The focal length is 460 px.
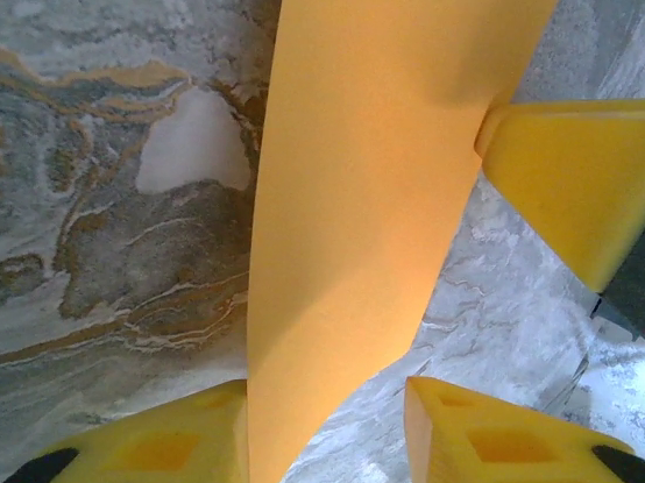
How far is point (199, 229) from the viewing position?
84mm

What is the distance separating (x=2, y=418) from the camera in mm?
74

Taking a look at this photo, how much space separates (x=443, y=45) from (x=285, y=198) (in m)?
0.052

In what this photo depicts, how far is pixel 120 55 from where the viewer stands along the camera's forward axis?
2.41 inches

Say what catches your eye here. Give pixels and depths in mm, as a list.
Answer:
- paper (366, 184): 108 mm

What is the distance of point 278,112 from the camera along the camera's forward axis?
0.268ft

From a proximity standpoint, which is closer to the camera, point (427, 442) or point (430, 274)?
point (427, 442)

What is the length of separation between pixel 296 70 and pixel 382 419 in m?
0.154

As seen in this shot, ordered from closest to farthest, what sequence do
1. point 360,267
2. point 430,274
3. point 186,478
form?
point 186,478
point 360,267
point 430,274

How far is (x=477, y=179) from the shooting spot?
0.152 m

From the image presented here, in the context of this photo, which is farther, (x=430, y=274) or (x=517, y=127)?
(x=430, y=274)

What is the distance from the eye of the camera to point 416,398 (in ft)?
0.264

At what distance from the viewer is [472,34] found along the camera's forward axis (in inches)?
4.31

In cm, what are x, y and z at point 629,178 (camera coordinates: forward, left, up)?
(8.1, -5.5, 1.1)

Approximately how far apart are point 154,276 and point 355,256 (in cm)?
5.3

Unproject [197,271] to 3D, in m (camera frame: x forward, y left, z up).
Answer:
(0.088, 0.024, -0.006)

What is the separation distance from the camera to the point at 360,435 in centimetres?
18.2

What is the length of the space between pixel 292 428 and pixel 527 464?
3.33 inches
